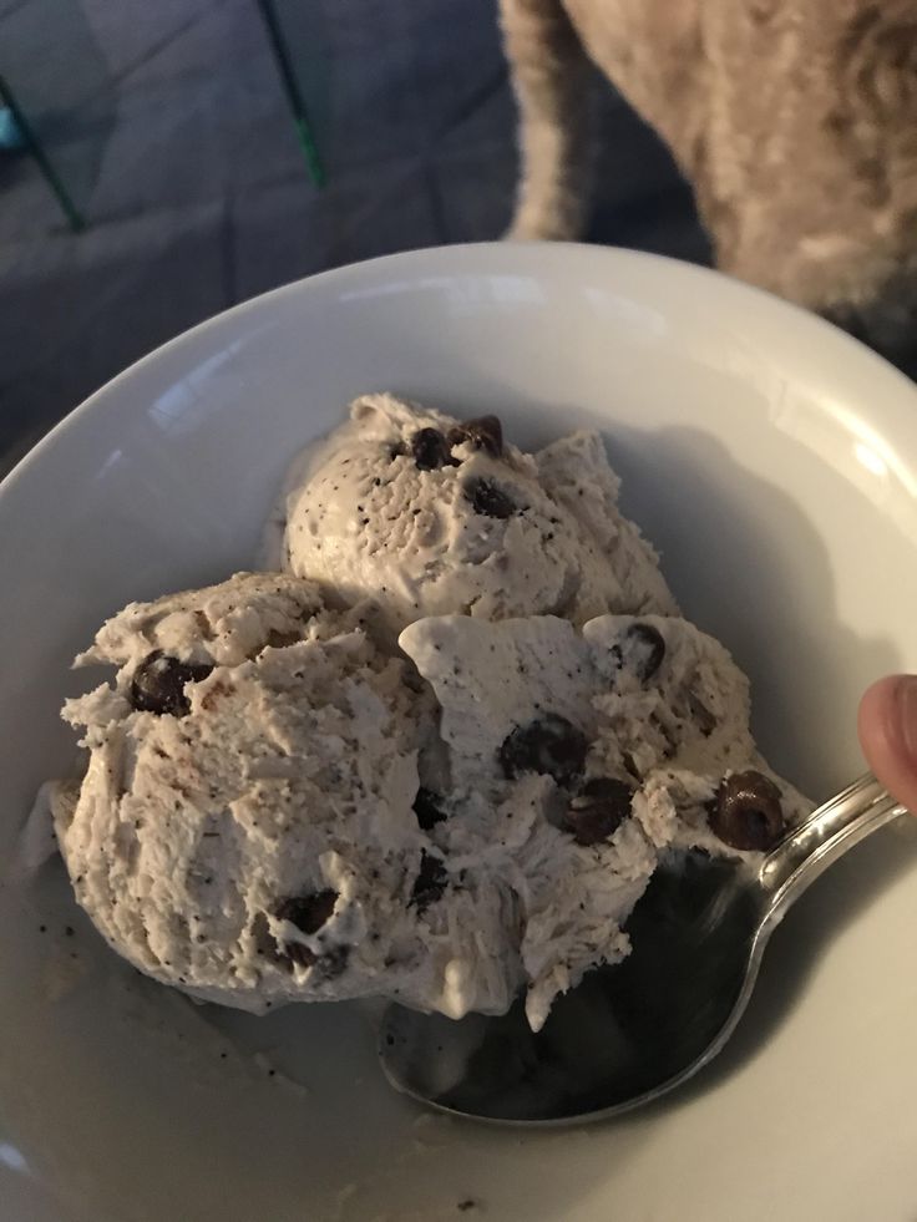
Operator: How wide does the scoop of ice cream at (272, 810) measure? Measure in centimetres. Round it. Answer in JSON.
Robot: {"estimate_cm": 6}
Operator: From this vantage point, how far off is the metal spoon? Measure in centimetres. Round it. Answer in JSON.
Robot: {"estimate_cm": 23}
